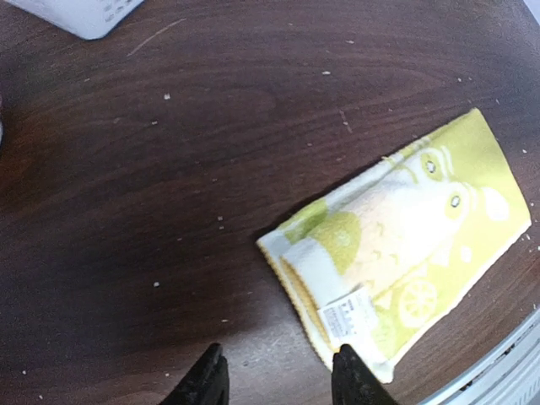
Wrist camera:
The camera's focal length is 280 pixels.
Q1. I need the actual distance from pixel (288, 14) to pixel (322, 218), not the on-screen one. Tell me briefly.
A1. ~17.9 cm

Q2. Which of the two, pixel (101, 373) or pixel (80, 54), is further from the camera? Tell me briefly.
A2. Pixel (80, 54) is farther.

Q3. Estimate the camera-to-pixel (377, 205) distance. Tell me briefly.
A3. Estimated at 17.2 cm.

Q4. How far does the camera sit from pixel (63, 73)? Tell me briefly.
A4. Maybe 16.5 cm.

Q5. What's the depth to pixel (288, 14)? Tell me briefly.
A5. Around 20.7 cm.

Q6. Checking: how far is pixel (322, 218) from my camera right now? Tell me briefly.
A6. 17.4 cm, roughly.

